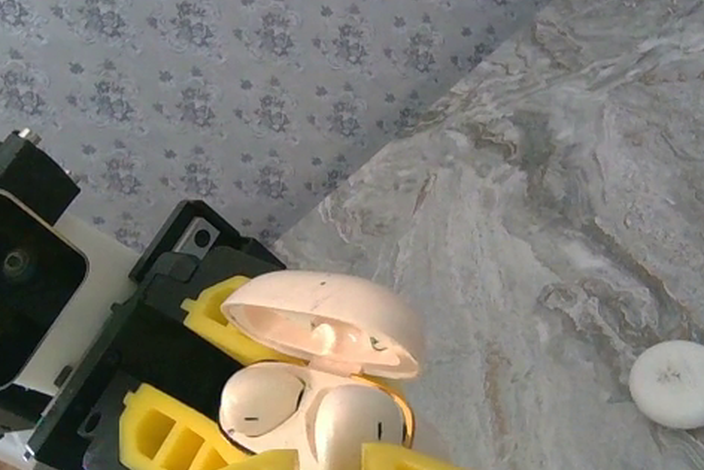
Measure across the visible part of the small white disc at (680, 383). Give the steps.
Physical size ≈ 4.8 cm
Endpoints: (680, 340), (680, 428)
Size in pixels = 428 − 340 = 88 px
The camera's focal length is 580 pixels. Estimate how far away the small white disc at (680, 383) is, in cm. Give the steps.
Distance = focal length × physical size / size in pixels = 580 × 4.8 / 88 = 31.6 cm
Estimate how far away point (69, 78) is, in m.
0.59
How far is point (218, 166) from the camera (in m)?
0.68
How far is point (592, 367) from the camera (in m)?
0.37
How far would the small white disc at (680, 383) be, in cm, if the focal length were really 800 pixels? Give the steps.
Distance = focal length × physical size / size in pixels = 800 × 4.8 / 88 = 43.6 cm
